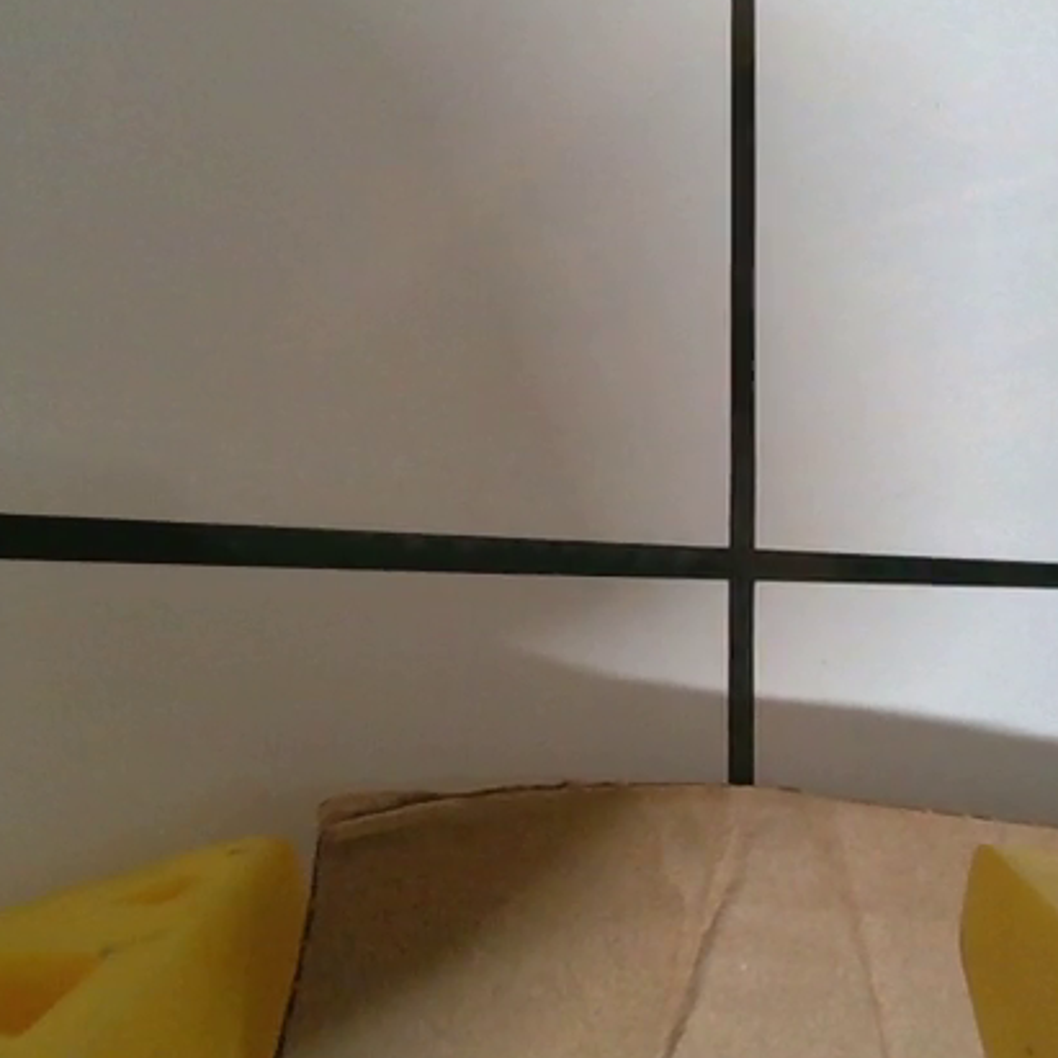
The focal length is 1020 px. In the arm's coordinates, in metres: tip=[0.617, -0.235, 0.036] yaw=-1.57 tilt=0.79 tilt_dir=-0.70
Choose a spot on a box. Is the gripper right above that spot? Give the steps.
Box: pixel (649, 953)
Going straight down, the gripper lands at: (536, 854)
Offset right in the picture ≈ 0.015 m
Offset up in the picture ≈ -0.013 m
Picture right, in the arm's axes = (cos(yaw), sin(yaw)) = (cos(-1.57), sin(-1.57)) = (0.001, -1.000)
Picture up, in the arm's axes = (-sin(yaw), cos(yaw)) = (1.000, 0.001)
Move = offset right × picture right + offset up × picture up = 0.015 × (0.001, -1.000) + (-0.013) × (1.000, 0.001) = (-0.013, -0.015) m
Goal = tip + move = (0.617, -0.235) + (-0.013, -0.015) = (0.604, -0.250) m
Length of the move = √((-0.013)² + (-0.015)²) = 0.01985 m
Lined up (within 0.02 m)? 0.01985 < 0.02, so yes
